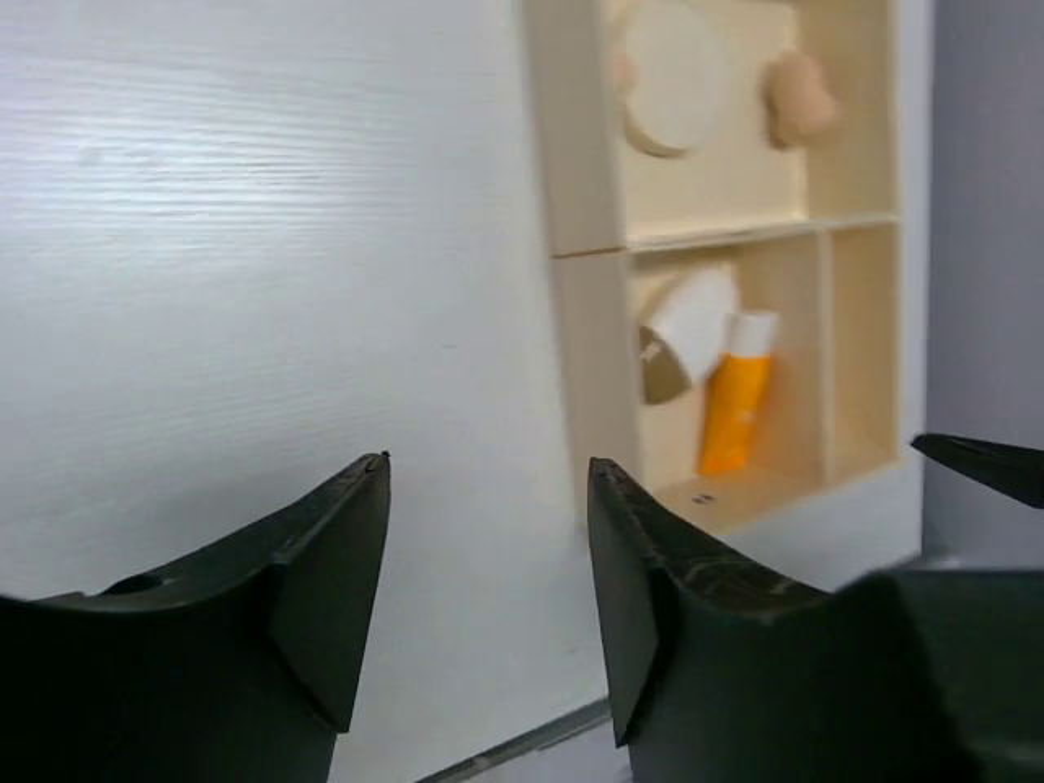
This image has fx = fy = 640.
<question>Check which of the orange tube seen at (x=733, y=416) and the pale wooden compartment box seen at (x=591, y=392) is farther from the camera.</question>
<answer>The orange tube</answer>
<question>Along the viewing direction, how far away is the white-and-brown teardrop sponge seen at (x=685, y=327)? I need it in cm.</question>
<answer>39.1cm</answer>
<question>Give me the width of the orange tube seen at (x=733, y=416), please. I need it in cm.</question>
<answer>3.7cm</answer>
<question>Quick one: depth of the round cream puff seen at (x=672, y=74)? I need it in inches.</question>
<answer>15.0in</answer>
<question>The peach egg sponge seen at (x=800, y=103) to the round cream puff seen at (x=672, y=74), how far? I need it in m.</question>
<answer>0.098m</answer>
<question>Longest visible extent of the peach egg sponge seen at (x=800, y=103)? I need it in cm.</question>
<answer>6.0cm</answer>
